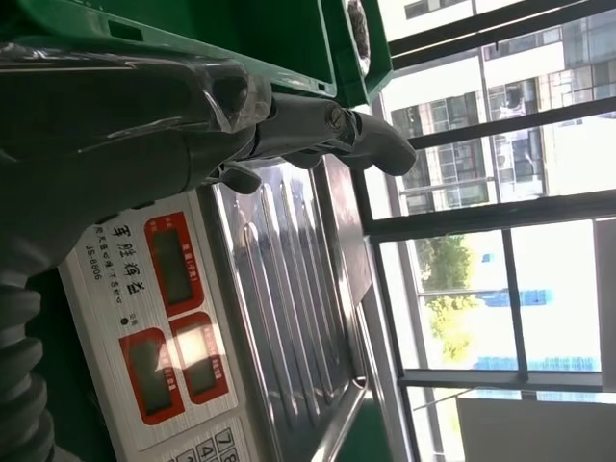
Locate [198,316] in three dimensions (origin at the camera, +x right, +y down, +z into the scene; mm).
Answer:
(-74, 57, 278)

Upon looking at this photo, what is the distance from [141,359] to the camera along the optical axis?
10.21 inches

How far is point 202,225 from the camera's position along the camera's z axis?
0.27m

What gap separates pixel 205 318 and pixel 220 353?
29mm

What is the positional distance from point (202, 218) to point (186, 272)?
0.04 m

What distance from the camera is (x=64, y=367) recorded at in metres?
0.25

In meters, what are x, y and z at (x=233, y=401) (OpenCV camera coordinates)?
(-0.054, 0.124, 0.300)

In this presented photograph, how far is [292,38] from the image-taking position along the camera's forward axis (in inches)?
17.47

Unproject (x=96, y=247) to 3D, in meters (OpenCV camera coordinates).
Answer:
(-0.124, 0.010, 0.241)

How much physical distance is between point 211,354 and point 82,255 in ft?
0.35

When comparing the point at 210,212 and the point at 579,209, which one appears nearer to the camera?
the point at 210,212

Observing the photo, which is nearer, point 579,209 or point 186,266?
point 186,266

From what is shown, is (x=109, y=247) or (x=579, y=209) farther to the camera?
(x=579, y=209)

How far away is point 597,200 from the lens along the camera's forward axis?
260.8cm

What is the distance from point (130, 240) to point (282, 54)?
0.29m

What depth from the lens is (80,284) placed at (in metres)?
0.24

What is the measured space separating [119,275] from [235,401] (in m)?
0.12

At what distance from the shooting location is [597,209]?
261.4 centimetres

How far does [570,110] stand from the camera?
2551 mm

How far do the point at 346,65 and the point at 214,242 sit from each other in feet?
1.18

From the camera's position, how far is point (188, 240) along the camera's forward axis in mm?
269
